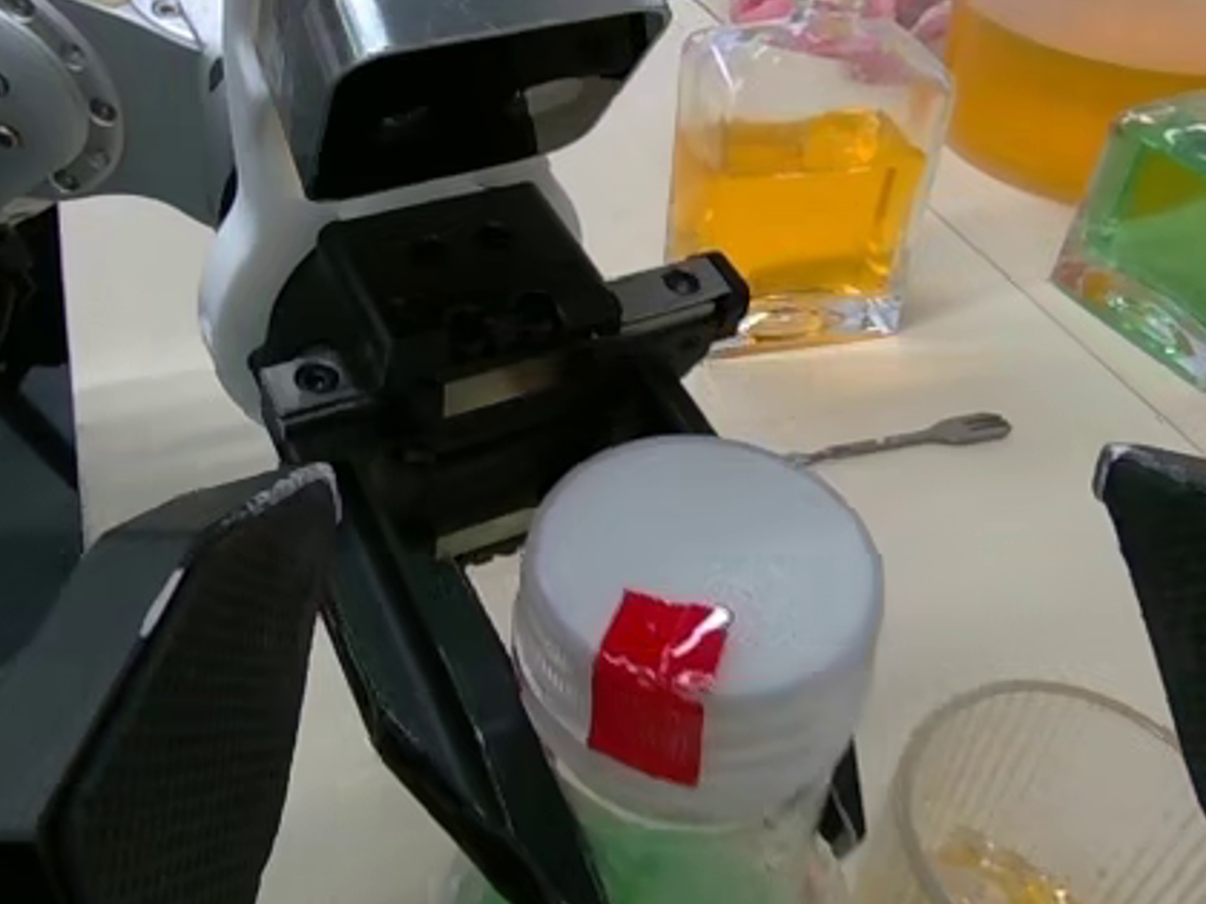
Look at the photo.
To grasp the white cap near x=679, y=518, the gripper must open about 37 millimeters.
